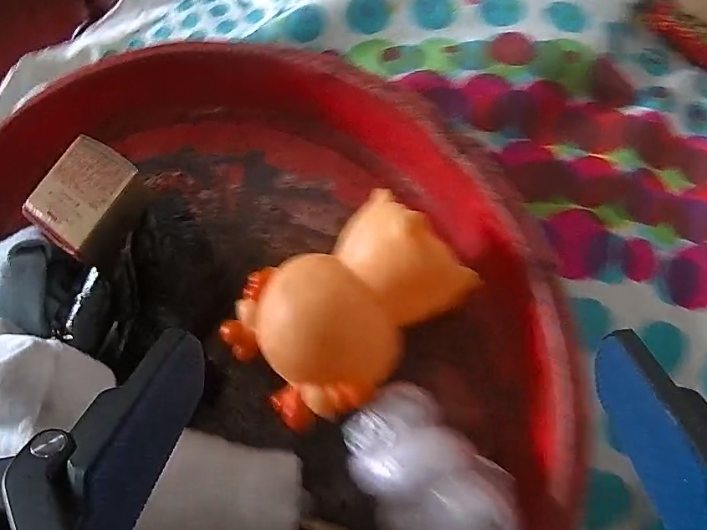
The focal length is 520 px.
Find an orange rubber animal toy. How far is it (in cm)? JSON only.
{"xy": [324, 320], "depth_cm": 15.8}
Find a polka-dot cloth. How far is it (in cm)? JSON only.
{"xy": [700, 222], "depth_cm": 21.2}
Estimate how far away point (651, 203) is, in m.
0.222
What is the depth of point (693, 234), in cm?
21.0
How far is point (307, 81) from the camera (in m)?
0.229
